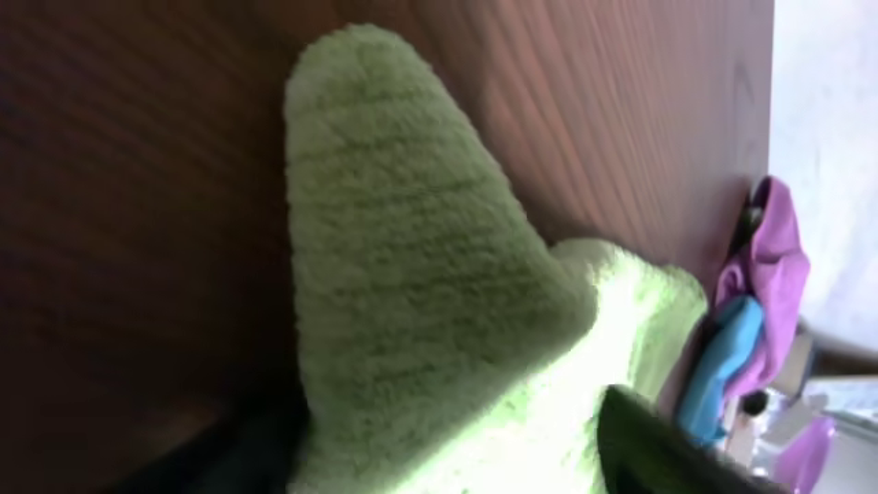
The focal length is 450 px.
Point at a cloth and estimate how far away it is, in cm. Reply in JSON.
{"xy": [766, 269], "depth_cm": 46.6}
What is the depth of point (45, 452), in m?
0.069
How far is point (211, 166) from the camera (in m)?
0.076
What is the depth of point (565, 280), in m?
0.091
